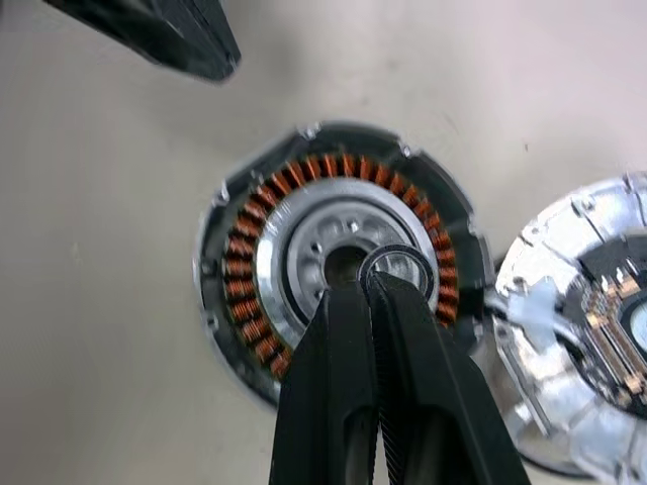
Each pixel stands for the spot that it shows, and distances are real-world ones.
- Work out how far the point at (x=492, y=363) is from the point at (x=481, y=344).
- 0.7 cm
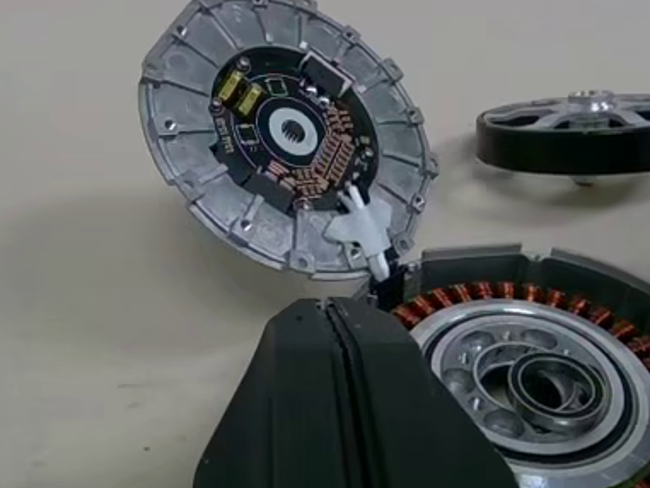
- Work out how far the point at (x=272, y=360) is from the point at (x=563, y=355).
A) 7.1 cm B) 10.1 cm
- B
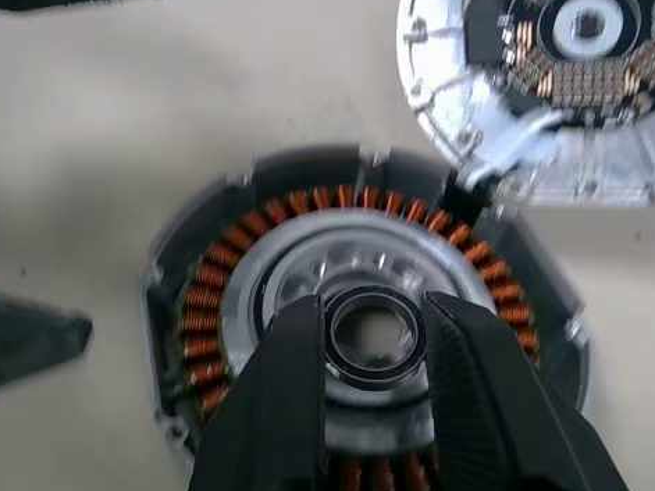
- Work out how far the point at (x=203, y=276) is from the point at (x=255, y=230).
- 1.7 cm
